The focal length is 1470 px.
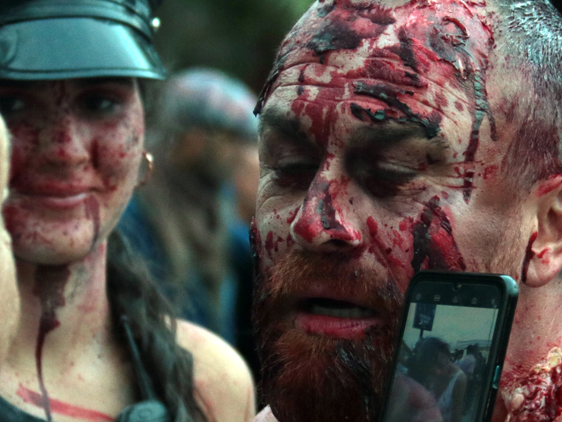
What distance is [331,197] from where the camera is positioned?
6.17 ft

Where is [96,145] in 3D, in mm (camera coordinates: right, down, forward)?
(-309, -110, 2482)

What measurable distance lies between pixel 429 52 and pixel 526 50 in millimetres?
141

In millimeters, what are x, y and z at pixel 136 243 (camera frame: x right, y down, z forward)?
(-308, 70, 3141)

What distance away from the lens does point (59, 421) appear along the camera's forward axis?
242 cm

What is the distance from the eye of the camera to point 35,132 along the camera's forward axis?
96.3 inches

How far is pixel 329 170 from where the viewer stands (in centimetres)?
190

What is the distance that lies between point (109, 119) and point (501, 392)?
93cm

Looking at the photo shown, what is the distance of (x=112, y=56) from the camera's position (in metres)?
2.43

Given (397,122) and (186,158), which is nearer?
(397,122)

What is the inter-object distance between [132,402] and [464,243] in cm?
89

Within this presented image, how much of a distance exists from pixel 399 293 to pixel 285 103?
0.98ft

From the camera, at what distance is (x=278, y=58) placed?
2.04 meters

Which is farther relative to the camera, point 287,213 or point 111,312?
point 111,312

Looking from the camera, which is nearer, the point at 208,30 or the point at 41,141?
the point at 41,141

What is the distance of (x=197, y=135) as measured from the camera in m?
6.07

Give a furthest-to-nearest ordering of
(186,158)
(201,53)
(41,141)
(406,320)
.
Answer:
(201,53) > (186,158) > (41,141) > (406,320)

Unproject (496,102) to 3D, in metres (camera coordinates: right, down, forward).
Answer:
(0.28, -0.14, 1.90)

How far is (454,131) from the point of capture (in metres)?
1.88

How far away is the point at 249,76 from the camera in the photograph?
61.8 ft

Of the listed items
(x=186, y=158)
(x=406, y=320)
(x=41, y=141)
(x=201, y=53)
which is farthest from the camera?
(x=201, y=53)

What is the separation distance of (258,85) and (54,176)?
15.0 m

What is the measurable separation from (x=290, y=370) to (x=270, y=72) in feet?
1.45
